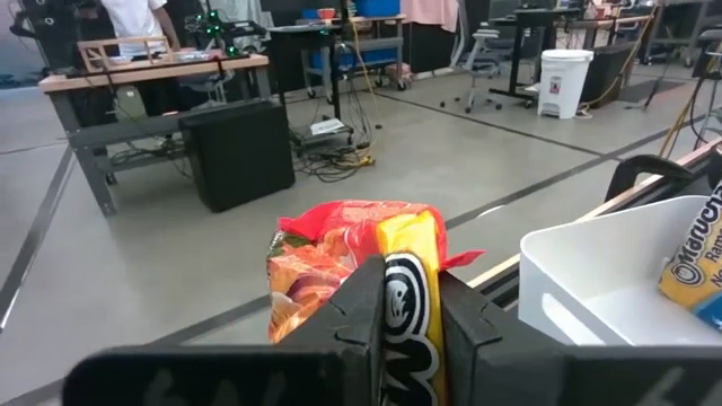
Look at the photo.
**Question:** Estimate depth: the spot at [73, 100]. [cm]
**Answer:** That's 219 centimeters.

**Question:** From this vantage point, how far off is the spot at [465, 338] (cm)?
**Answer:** 6 centimeters or so.

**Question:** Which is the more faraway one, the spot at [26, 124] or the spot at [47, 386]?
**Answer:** The spot at [26, 124] lies farther out.

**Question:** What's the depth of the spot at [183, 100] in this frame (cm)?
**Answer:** I'd say 316 centimeters.

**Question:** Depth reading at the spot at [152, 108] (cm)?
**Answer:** 279 centimeters or so.

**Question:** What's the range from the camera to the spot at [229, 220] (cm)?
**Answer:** The depth is 219 centimeters.

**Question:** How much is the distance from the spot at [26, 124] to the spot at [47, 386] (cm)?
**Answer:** approx 415 centimeters

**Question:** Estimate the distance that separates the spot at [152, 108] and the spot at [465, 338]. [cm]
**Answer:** approx 328 centimeters

